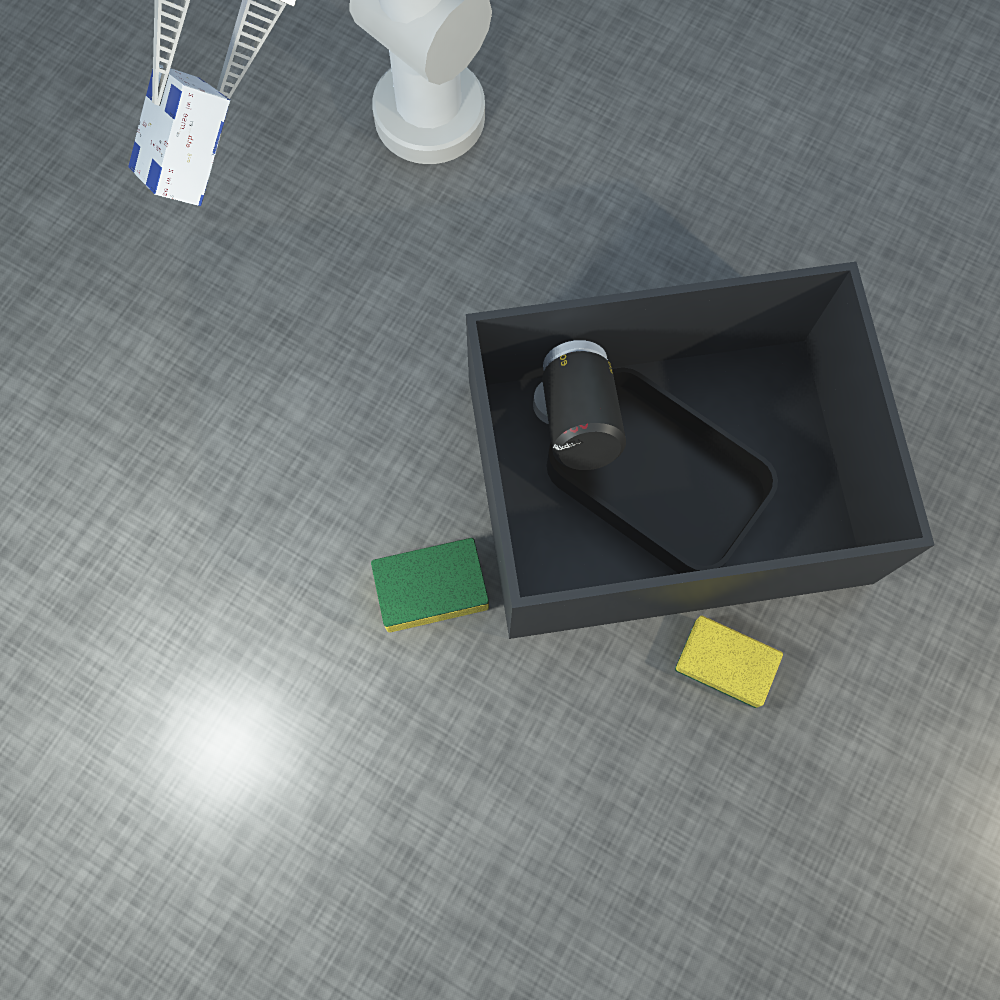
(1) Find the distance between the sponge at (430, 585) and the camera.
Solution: 113.5 centimetres
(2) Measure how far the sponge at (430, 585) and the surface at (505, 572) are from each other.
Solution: 13.4 centimetres
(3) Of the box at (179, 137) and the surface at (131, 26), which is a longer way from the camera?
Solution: the surface at (131, 26)
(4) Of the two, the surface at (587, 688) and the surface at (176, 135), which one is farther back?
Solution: the surface at (587, 688)
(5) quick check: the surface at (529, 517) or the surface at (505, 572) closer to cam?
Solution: the surface at (505, 572)
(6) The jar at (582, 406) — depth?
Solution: 107.0 centimetres
